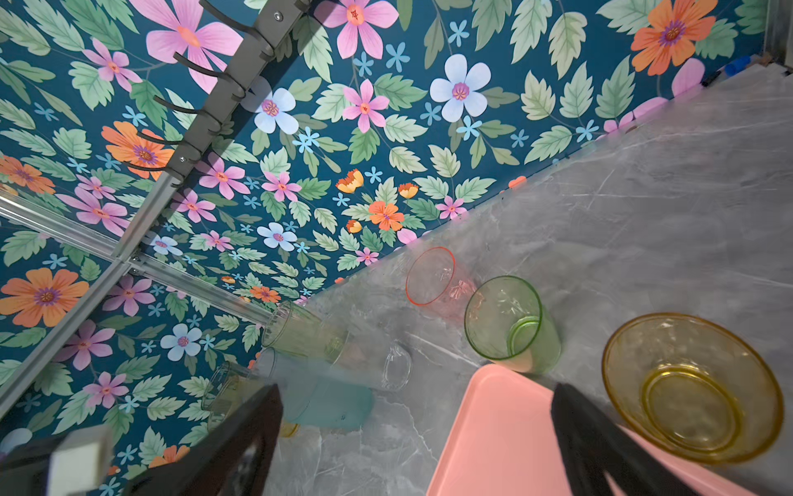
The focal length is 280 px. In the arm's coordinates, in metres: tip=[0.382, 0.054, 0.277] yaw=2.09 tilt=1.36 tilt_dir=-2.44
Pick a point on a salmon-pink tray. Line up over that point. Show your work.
Salmon-pink tray: at (502, 457)
Spot straight below the gripper: (613, 493)
Offset right in the picture ≈ -0.091 m
Offset up in the picture ≈ 0.035 m
Picture right, in the arm's axes = (cos(yaw), sin(yaw)) = (cos(2.09), sin(2.09)) = (-0.496, 0.868)
Picture up, in the arm's axes = (-sin(yaw), cos(yaw)) = (-0.868, -0.496)
Move = offset right × picture right + offset up × picture up = -0.091 × (-0.496, 0.868) + 0.035 × (-0.868, -0.496) = (0.015, -0.096) m
New position = tip + move = (0.382, 0.054) + (0.015, -0.096) = (0.397, -0.042) m
Distance to move = √(0.015² + (-0.096)²) = 0.097 m
Lined up before the move (within 0.02 m)? 0.097 ≥ 0.02, so no
